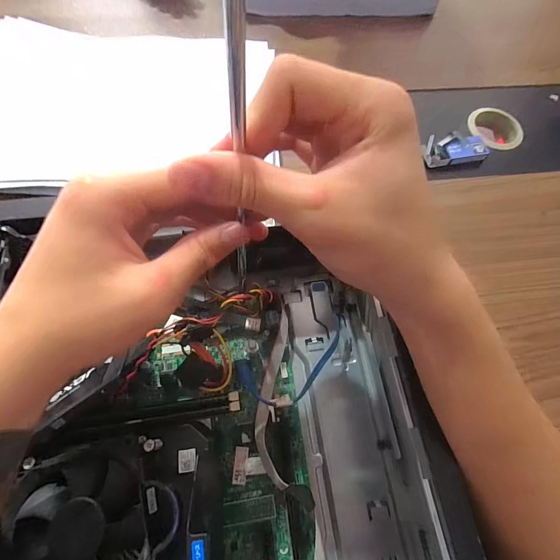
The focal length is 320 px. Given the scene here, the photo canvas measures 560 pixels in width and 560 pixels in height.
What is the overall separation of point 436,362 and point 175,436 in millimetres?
176

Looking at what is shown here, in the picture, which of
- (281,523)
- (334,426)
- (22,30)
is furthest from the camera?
(22,30)

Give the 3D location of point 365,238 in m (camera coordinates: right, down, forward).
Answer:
(0.034, -0.017, 0.130)

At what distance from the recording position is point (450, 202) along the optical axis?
1.352 ft

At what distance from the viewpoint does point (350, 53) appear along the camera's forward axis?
0.482 meters

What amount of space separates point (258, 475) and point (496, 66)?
0.641 meters

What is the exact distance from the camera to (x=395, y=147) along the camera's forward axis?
0.127 m

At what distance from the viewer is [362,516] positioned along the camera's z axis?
249 mm

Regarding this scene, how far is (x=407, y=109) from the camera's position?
12.4 centimetres

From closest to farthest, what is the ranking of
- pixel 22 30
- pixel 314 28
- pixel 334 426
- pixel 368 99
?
pixel 368 99 < pixel 334 426 < pixel 22 30 < pixel 314 28

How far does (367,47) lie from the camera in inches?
19.05

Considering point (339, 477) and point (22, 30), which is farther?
point (22, 30)

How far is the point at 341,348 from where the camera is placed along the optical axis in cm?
29.4

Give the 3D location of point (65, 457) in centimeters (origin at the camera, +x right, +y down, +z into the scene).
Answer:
(-13.4, 11.1, 20.3)

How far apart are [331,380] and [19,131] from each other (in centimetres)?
48.0

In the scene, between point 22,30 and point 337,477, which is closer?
point 337,477

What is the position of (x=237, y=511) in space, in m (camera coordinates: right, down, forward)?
(-0.032, 0.174, 0.243)

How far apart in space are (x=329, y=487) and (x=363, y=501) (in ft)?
0.090

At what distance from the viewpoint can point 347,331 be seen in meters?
0.300

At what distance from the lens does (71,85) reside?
1.420 feet

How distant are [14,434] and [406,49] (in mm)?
613

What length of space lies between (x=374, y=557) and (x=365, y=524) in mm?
21

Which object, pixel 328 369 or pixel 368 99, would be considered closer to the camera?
pixel 368 99
